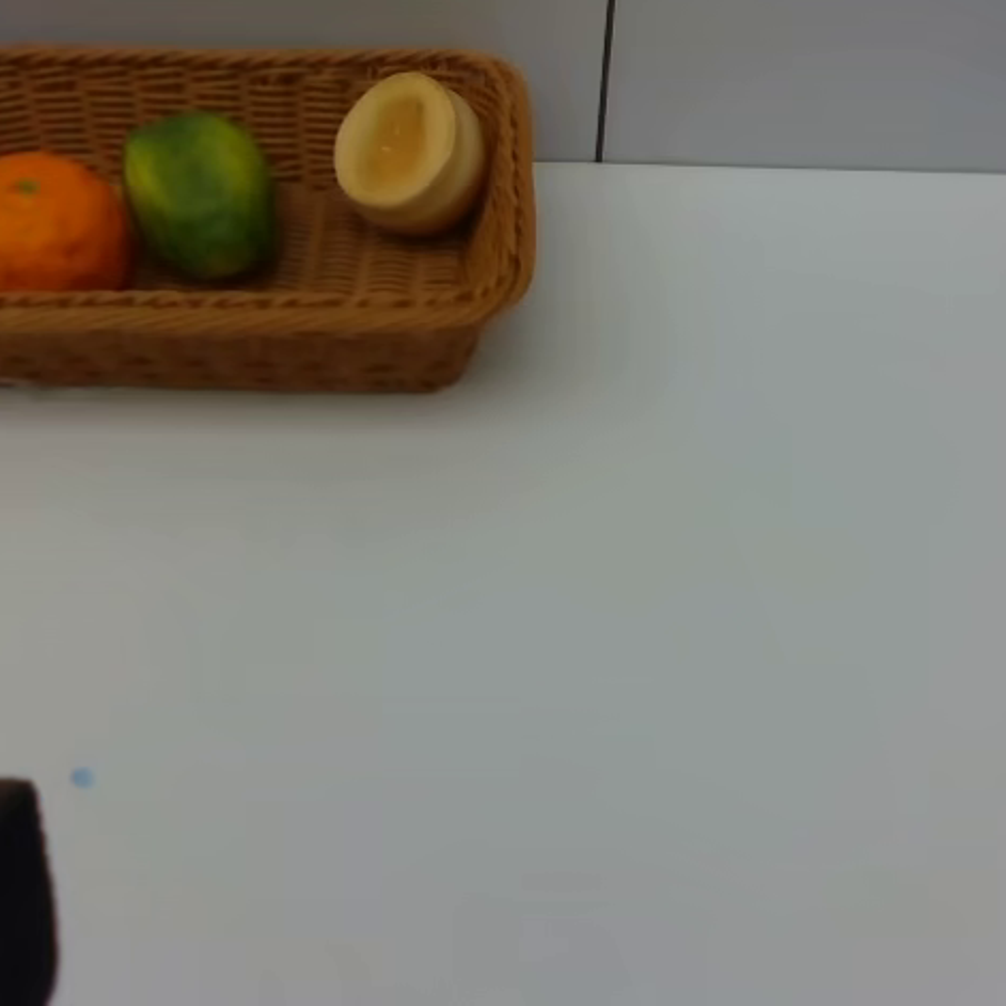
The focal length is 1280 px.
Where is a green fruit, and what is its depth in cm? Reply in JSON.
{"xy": [199, 178], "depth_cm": 53.9}
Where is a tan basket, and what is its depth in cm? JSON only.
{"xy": [359, 310], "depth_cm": 47.2}
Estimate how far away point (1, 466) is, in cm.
50.6
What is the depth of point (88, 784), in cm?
41.2
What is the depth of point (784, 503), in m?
0.50
